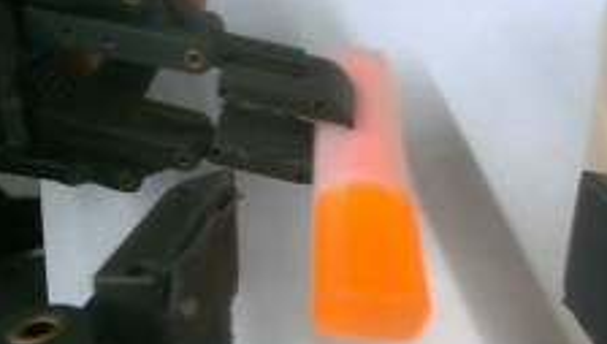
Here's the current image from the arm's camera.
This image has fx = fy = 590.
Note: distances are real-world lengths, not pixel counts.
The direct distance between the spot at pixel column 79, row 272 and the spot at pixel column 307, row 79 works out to 163 millimeters.
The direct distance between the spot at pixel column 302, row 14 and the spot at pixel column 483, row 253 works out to 152 millimeters.
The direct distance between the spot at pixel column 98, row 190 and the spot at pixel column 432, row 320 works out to 174 millimeters.
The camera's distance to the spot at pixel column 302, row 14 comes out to 296 millimeters.
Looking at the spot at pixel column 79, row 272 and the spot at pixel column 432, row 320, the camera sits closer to the spot at pixel column 432, row 320.
